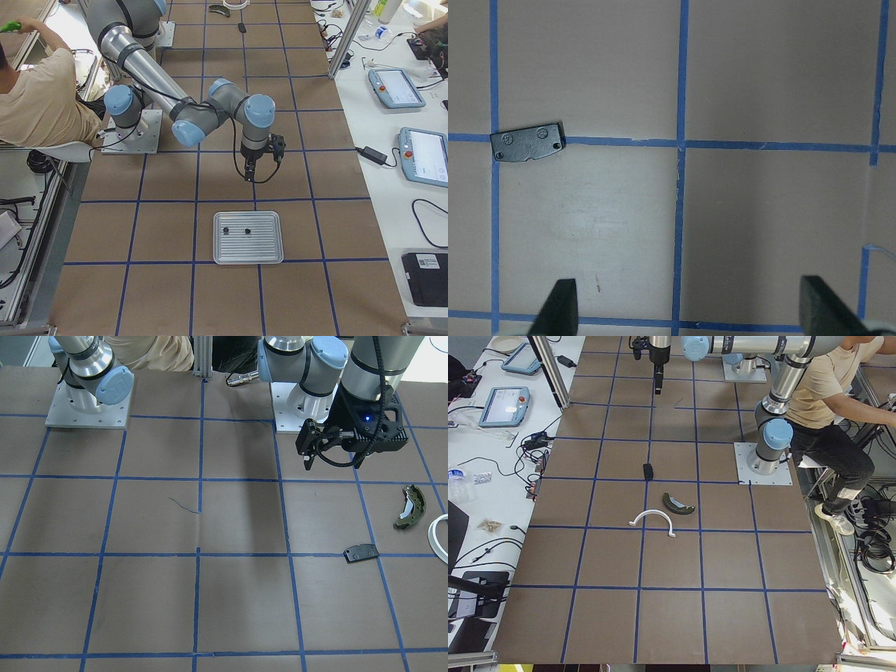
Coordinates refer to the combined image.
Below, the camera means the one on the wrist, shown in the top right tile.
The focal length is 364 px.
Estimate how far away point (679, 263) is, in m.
0.476
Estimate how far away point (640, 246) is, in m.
0.476
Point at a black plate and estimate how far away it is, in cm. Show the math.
Location: (528, 145)
Edge pixels: (492, 150), (565, 137)
Span in pixels = sqrt((565 - 492)**2 + (150 - 137)**2) = 74 px
Real span ~ 9.2 cm
Distance = focal length * real span / span in pixels = 364 * 9.2 / 74 = 45.3 cm
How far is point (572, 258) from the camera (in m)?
0.479
